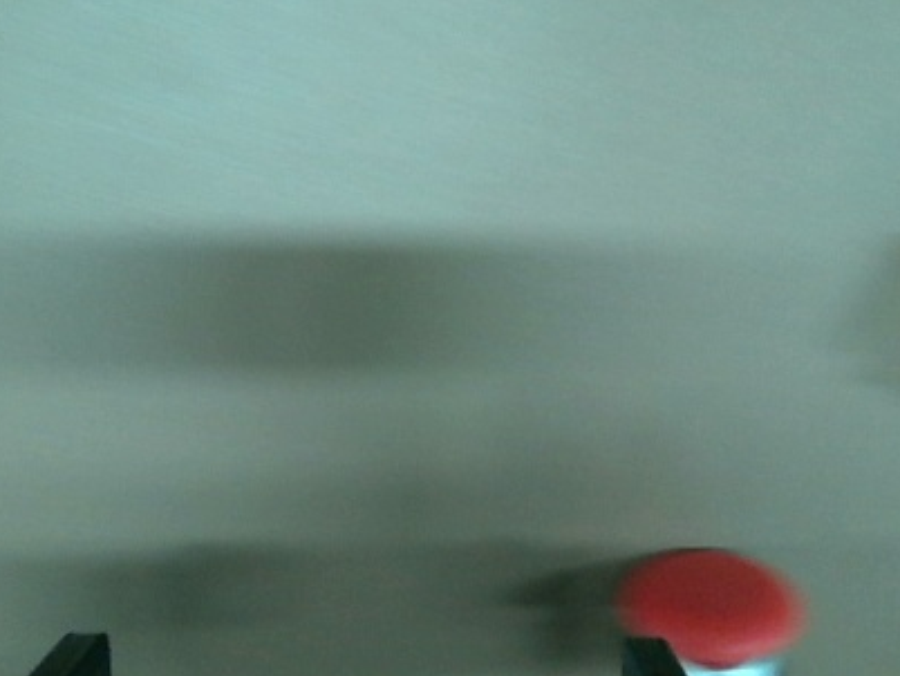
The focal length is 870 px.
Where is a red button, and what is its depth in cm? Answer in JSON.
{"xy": [726, 609], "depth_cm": 21.5}
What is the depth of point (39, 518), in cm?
19.9
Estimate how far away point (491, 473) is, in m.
0.210
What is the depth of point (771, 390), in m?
0.216
